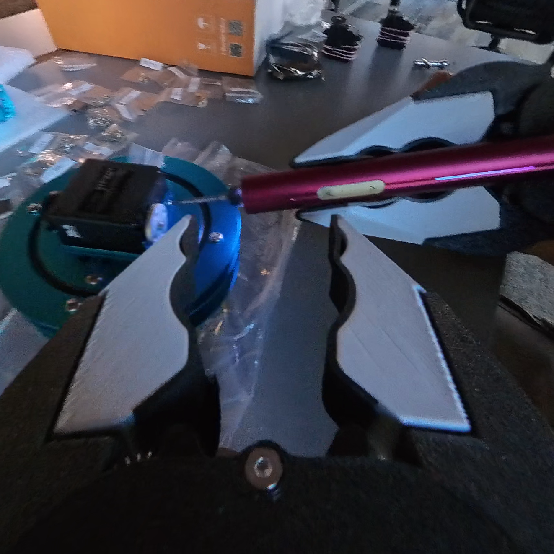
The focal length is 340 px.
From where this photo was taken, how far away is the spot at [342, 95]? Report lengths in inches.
about 16.1 in

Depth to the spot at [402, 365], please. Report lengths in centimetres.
about 7.5 cm

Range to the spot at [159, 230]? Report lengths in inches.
about 6.1 in

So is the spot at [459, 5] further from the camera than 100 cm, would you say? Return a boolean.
true

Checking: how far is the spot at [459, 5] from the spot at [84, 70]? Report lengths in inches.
about 87.1 in

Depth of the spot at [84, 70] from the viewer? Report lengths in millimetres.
about 405 mm

